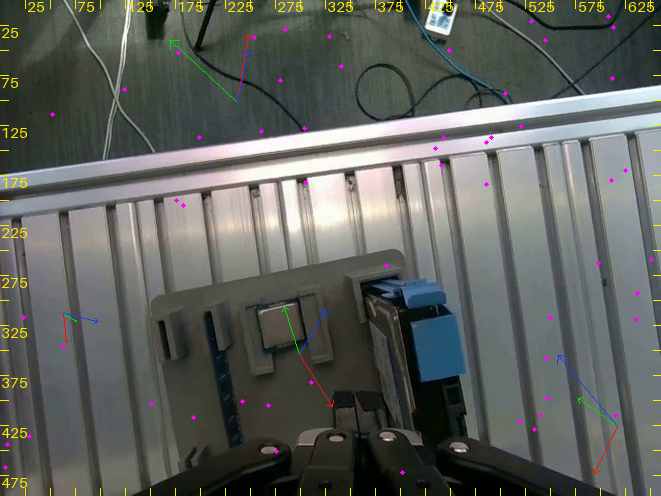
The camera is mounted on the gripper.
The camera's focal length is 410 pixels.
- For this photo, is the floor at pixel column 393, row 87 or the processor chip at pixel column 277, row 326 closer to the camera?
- That's the processor chip.
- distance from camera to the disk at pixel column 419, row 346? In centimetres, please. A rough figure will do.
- About 18 cm from the camera.
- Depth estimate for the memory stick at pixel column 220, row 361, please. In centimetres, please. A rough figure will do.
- 31 cm from the camera.
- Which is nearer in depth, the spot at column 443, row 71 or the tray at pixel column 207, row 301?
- The tray at pixel column 207, row 301 is nearer.
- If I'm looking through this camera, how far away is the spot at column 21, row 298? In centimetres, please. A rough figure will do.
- About 33 cm.
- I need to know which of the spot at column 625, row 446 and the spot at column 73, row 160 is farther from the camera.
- The spot at column 73, row 160 is the farther one.
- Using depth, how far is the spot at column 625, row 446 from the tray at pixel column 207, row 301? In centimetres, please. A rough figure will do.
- Close to 36 cm.
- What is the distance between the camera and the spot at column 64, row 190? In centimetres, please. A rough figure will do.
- 34 cm, roughly.
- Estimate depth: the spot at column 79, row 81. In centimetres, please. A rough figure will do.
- 119 cm.
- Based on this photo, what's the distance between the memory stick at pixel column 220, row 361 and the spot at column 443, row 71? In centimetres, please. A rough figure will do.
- About 115 cm, straight-line.
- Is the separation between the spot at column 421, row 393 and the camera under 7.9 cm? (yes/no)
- No
